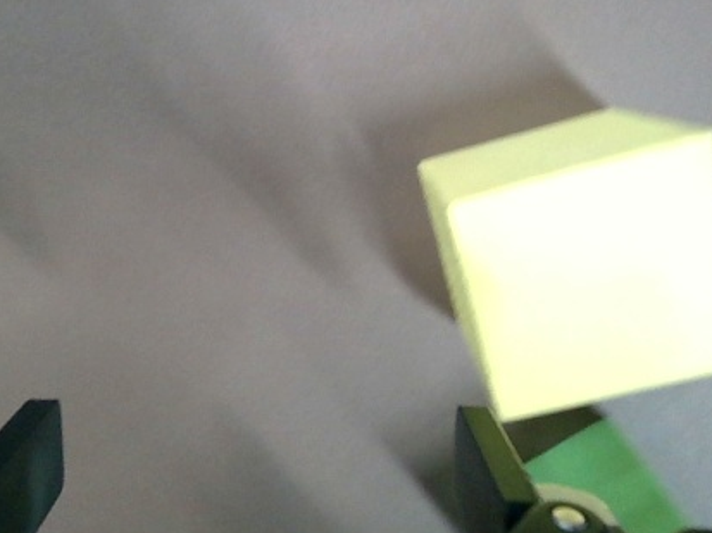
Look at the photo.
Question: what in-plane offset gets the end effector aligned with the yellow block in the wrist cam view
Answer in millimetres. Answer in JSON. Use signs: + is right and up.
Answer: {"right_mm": 77, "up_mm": 51}

